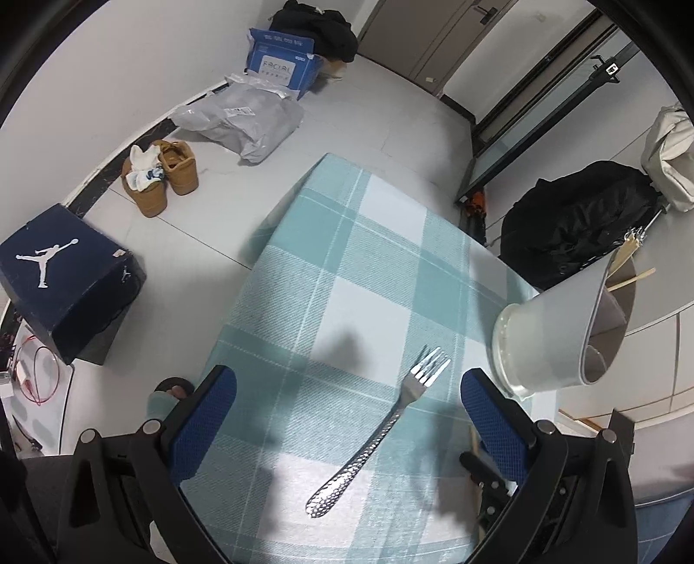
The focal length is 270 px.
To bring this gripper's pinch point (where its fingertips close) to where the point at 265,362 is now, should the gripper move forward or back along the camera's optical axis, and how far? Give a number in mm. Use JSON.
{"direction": "forward", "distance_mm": 39}

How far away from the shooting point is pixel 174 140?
65.2 cm

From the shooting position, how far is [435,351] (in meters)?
0.228

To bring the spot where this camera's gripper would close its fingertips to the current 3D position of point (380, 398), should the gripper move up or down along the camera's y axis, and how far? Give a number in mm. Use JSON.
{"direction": "down", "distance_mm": 44}

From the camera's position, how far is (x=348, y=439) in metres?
0.172

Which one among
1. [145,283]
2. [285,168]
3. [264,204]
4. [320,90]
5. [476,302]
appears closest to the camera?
[476,302]

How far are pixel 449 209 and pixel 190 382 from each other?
3.635 ft

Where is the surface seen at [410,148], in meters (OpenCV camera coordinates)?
(0.318, -0.719, 1.134)

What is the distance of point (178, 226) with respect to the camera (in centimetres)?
58.0

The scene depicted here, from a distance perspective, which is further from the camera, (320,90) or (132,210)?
(320,90)

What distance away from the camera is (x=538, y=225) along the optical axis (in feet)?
1.616

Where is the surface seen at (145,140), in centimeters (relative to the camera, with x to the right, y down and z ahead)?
(-62.8, -48.9, 55.5)

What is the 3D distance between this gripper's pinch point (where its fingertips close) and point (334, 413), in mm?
66

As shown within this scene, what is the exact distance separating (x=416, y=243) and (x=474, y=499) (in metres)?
0.279

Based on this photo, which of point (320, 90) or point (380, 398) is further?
point (320, 90)

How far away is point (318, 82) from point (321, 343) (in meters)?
1.500

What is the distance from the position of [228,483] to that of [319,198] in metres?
0.242

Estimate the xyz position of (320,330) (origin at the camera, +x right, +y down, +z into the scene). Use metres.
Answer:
(-0.018, 0.025, 0.194)

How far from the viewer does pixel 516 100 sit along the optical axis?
1218 mm

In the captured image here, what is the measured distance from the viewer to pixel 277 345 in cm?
17.7

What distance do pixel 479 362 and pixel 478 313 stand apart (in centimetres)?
5.4

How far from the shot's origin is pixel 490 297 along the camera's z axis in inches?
11.25

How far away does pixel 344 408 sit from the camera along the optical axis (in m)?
0.179

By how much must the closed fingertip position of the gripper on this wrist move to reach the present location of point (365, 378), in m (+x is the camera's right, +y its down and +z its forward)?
(0.015, 0.028, 0.064)

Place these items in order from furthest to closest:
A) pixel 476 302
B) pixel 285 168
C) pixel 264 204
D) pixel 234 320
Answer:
1. pixel 285 168
2. pixel 264 204
3. pixel 476 302
4. pixel 234 320

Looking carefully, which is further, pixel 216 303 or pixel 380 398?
pixel 216 303

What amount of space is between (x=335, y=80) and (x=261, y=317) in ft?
5.270
